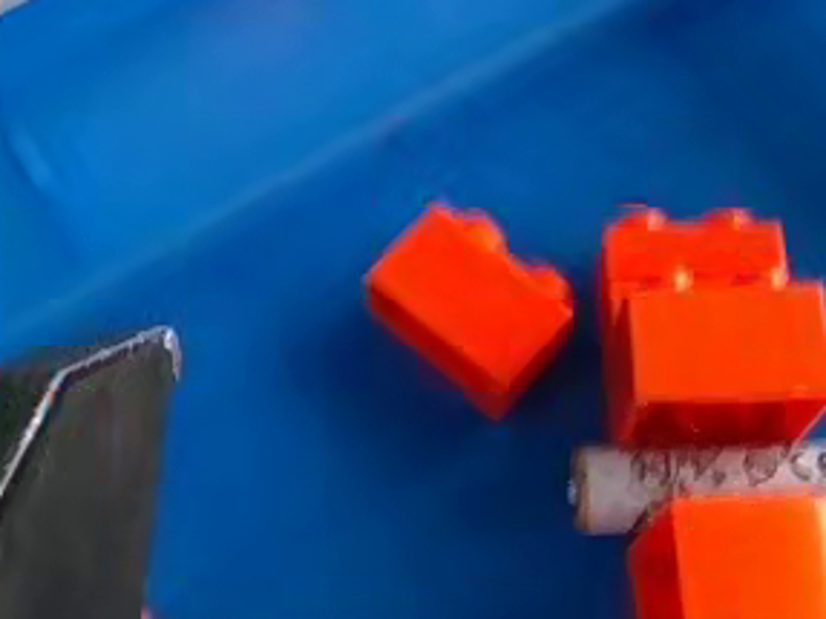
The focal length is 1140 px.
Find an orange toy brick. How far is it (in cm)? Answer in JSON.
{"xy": [484, 315], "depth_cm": 18.8}
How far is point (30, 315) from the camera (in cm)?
20.0
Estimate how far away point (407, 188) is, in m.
0.214
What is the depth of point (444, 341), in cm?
18.8
